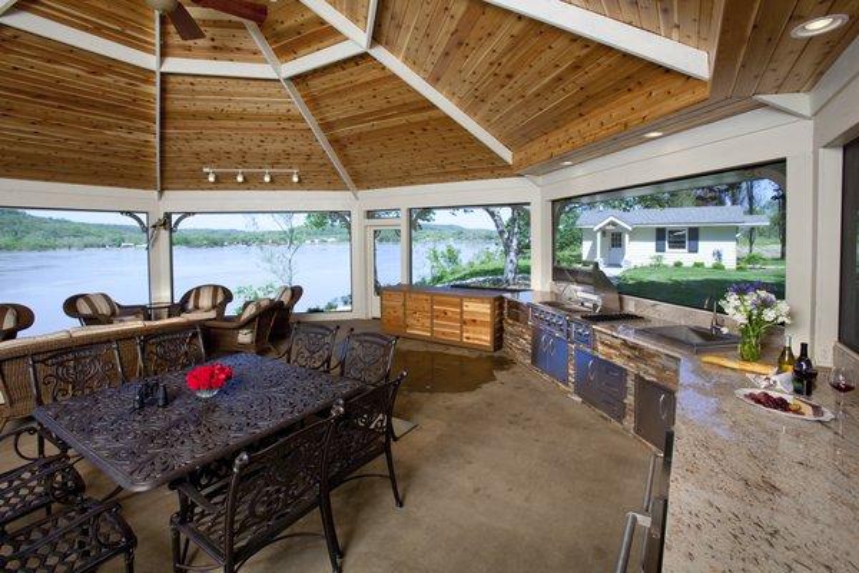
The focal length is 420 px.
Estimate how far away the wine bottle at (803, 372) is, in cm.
202.9
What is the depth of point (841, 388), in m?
1.857
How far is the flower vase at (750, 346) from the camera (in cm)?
263.7
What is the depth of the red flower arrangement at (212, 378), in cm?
245.1
